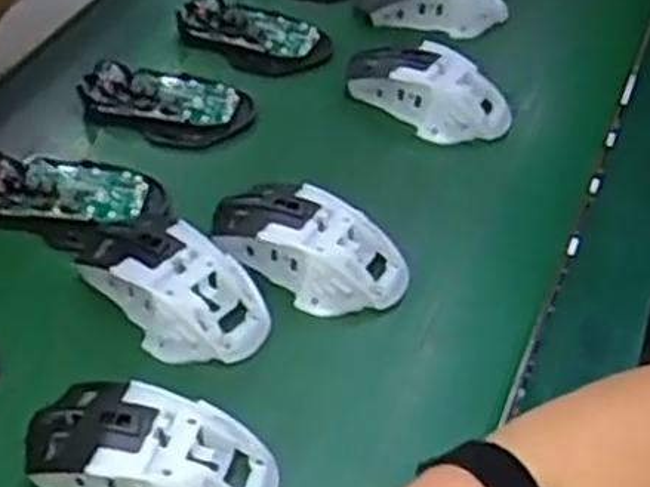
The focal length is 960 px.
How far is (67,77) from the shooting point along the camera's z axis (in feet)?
2.52

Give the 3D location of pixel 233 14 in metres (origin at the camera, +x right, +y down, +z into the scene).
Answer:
(-0.068, -0.168, 0.699)

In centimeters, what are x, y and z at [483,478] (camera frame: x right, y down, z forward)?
(6.1, 9.2, 37.5)

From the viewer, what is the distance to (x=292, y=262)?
1.721 ft

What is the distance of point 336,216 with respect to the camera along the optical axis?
1.735 ft

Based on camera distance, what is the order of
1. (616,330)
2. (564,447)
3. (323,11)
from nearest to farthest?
(564,447) → (616,330) → (323,11)

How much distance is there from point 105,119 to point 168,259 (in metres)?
0.17

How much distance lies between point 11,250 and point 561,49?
0.74 meters

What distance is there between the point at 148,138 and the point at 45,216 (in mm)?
100

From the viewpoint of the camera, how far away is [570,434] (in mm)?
394

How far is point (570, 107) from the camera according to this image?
47.03 inches

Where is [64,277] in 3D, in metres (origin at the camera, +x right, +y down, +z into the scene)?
(-0.146, 0.019, 0.528)

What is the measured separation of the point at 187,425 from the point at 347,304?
125mm

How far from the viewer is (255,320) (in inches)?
19.65

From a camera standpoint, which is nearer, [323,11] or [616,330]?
[616,330]

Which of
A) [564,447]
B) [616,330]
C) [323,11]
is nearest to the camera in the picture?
[564,447]

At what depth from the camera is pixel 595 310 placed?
54.8cm

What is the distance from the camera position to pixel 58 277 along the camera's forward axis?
1.742ft

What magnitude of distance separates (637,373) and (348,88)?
300 mm

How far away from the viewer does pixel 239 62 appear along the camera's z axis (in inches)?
26.56

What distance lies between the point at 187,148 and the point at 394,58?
0.15 meters

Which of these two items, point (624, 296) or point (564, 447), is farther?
point (624, 296)
